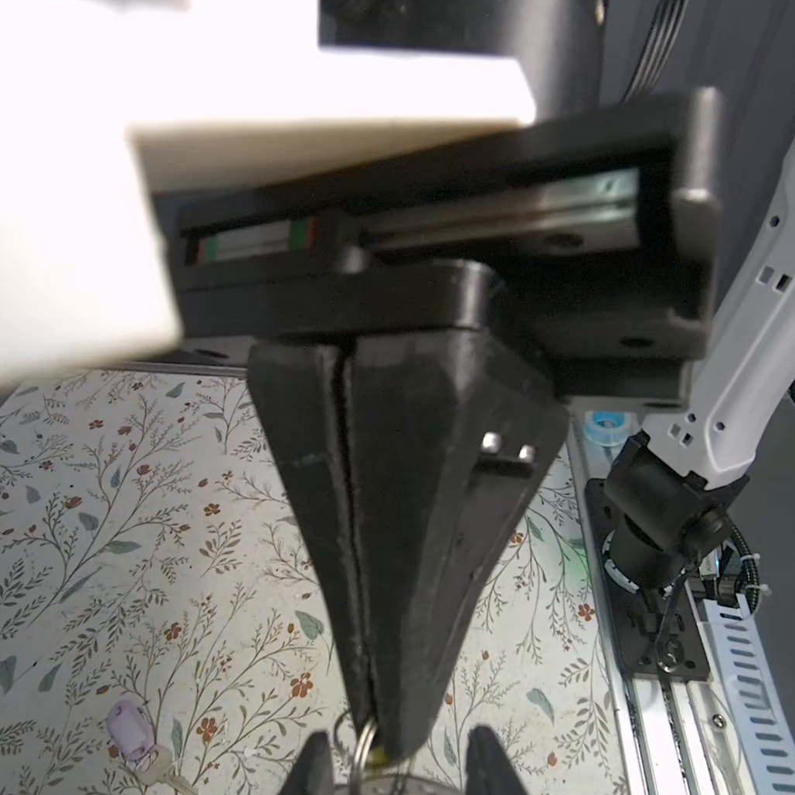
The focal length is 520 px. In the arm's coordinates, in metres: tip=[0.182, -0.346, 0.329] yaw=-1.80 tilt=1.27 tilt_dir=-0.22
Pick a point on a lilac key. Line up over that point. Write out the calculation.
Lilac key: at (130, 728)
Going straight down, the gripper lands at: (398, 769)
Error right in the image ≈ -0.216 m
Error up in the image ≈ 0.119 m
Image right, in the arm's axes = (cos(yaw), sin(yaw)) = (cos(-1.80), sin(-1.80)) = (-0.227, -0.974)
Image up, in the arm's axes = (-sin(yaw), cos(yaw)) = (0.974, -0.227)
Move = error right · image right + error up · image up = -0.216 · (-0.227, -0.974) + 0.119 · (0.974, -0.227) = (0.165, 0.183) m
New position = tip + move = (0.182, -0.346) + (0.165, 0.183) = (0.347, -0.163) m
Distance to move = √(0.165² + 0.183²) = 0.246 m
Lined up before moving (within 0.02 m)? 0.246 ≥ 0.02, so no
